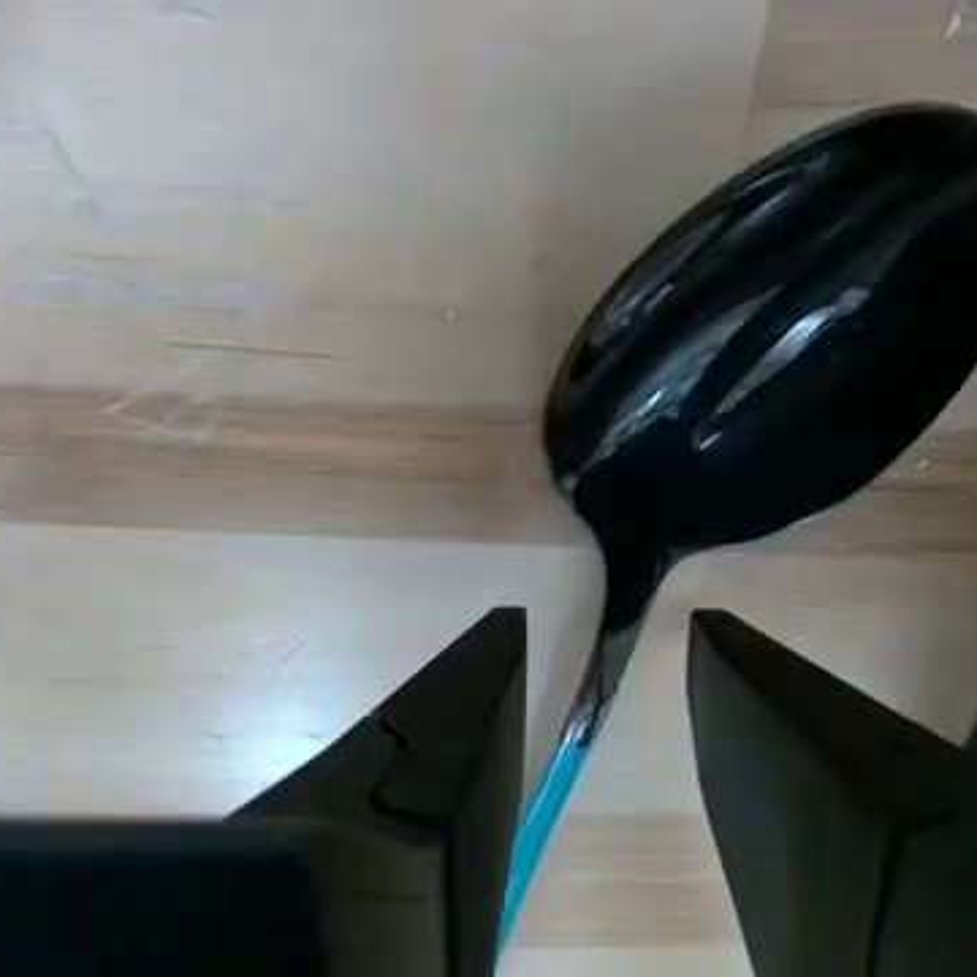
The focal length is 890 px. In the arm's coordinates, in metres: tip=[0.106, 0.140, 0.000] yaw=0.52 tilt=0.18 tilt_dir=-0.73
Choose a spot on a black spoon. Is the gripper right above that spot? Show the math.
Black spoon: at (799, 313)
Going straight down, the gripper lands at: (602, 593)
Error right in the picture: about 0.016 m
Error up in the picture: about 0.042 m
Picture right, in the arm's axes = (cos(yaw), sin(yaw)) = (cos(0.52), sin(0.52)) = (0.868, 0.497)
Picture up, in the arm's axes = (-sin(yaw), cos(yaw)) = (-0.497, 0.868)
Move = error right * picture right + error up * picture up = 0.016 * (0.868, 0.497) + 0.042 * (-0.497, 0.868) = (-0.007, 0.044) m
New position = tip + move = (0.106, 0.140) + (-0.007, 0.044) = (0.099, 0.184) m
Length of the move = sqrt((-0.007)^2 + 0.044^2) = 0.045 m
Lined up (within 0.02 m)? 0.045 >= 0.02, so no
